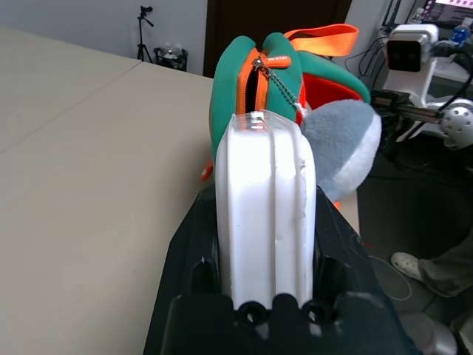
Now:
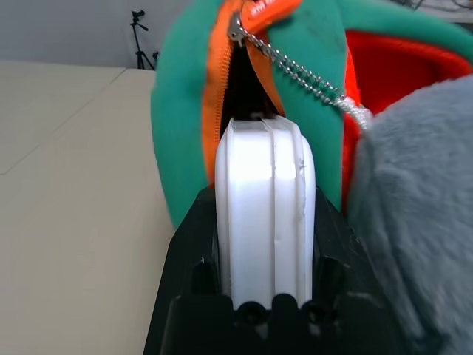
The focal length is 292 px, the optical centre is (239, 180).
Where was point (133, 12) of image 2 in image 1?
[141, 7]
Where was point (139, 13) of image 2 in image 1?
[147, 9]
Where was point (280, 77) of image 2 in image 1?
[271, 90]
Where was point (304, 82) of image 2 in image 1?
[282, 94]
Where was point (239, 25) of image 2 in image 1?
[256, 62]
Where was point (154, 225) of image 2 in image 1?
[166, 182]
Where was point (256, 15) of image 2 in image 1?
[264, 59]
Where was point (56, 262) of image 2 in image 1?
[94, 194]
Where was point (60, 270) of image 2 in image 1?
[98, 200]
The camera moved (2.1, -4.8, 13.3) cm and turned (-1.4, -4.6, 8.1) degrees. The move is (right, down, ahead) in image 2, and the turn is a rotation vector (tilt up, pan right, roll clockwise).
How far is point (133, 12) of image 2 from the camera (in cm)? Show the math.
In image 1: (141, 7)
Lens distortion: small
Without the rotation = (141, 7) rotated by (1.4, 4.6, -8.1) degrees = (142, 16)
Disparity in x = 142 - 133 = 9 px, too small to triangulate
Depth ~ 209.3 cm
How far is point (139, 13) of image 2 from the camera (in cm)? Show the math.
In image 1: (147, 9)
Lens distortion: small
Without the rotation = (147, 9) rotated by (1.4, 4.6, -8.1) degrees = (148, 17)
Disparity in x = 148 - 139 = 9 px, too small to triangulate
Depth ~ 208.5 cm
